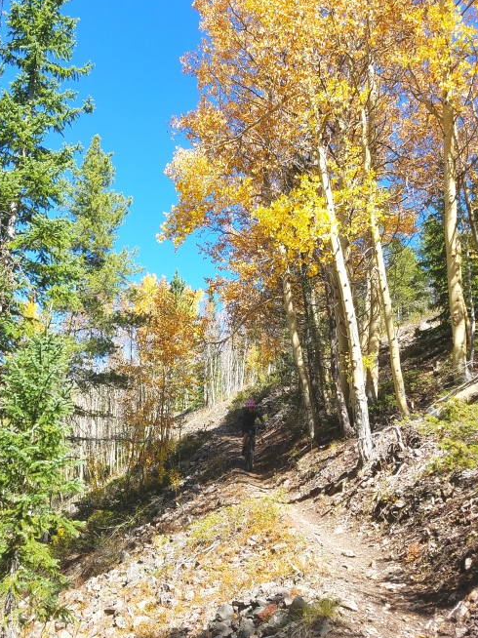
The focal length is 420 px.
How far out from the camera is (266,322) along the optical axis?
1456 cm

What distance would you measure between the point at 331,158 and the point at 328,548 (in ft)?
28.7

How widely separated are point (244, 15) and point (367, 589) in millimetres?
10909

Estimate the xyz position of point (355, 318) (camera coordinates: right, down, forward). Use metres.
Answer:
(2.21, -0.02, 7.84)

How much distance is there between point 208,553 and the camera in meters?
6.71

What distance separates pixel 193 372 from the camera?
1804cm

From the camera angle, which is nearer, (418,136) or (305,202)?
(305,202)

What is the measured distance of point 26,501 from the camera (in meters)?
6.03

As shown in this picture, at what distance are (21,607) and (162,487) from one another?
393 inches

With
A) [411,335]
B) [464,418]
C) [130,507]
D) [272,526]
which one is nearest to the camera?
[464,418]

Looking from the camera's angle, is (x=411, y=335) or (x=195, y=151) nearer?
(x=195, y=151)

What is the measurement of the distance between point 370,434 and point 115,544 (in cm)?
696

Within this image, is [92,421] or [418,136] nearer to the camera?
[418,136]

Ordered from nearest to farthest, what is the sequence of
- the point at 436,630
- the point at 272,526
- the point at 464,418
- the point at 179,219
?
1. the point at 436,630
2. the point at 464,418
3. the point at 272,526
4. the point at 179,219

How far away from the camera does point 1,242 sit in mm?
9103

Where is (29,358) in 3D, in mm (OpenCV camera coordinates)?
(-3202, 598, 6484)

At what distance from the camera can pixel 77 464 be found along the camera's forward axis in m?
6.57

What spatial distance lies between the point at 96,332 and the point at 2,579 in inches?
482

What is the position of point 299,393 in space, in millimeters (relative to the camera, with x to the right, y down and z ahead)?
(2343, 2840, 15983)

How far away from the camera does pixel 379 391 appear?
40.8ft

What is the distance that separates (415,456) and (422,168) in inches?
305

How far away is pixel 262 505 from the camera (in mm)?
7812

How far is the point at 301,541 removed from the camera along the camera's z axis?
5.78m
